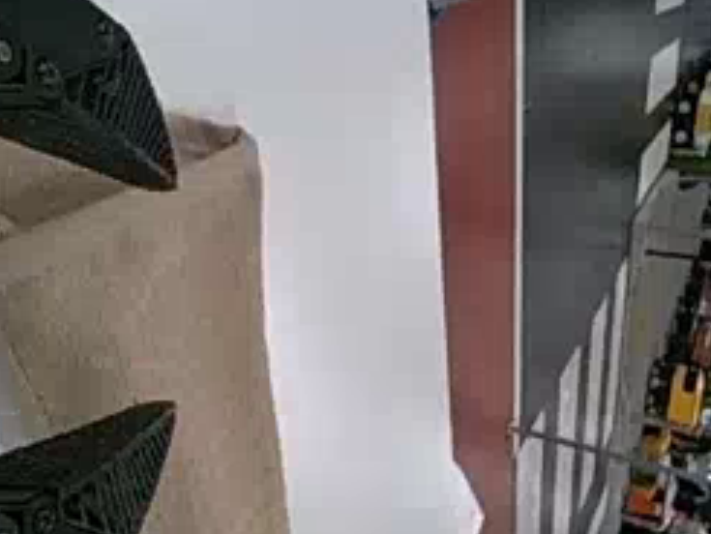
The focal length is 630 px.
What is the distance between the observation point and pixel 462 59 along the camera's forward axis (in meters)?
2.502

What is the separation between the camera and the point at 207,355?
34.3 cm

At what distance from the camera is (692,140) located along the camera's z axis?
8.116 meters

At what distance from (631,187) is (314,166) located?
6258 mm

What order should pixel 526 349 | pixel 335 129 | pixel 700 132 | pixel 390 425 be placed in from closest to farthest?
pixel 335 129 → pixel 390 425 → pixel 526 349 → pixel 700 132

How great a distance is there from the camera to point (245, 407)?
1.215 feet

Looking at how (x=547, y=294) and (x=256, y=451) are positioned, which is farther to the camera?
(x=547, y=294)

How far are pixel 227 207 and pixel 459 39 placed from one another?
2339 mm

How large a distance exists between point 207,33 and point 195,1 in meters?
0.016

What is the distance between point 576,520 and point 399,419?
20.992 ft

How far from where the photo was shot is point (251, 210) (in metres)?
0.351

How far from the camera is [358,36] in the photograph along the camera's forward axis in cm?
45.3

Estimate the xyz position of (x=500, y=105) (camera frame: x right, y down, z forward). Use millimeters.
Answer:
(679, -747, 2911)

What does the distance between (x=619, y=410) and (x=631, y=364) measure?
0.630 metres

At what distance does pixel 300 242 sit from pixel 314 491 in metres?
0.200

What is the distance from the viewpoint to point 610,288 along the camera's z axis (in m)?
5.835

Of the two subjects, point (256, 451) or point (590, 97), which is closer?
point (256, 451)

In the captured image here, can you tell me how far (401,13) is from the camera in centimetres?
49.0

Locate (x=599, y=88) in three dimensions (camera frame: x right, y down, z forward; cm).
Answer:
(175.5, -128.2, 443.9)

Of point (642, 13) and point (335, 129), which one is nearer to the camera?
point (335, 129)

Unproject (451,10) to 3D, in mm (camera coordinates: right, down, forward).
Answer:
(363, -960, 2368)

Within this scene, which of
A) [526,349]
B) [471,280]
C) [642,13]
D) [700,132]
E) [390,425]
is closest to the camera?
[390,425]

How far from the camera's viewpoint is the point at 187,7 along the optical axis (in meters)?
0.339
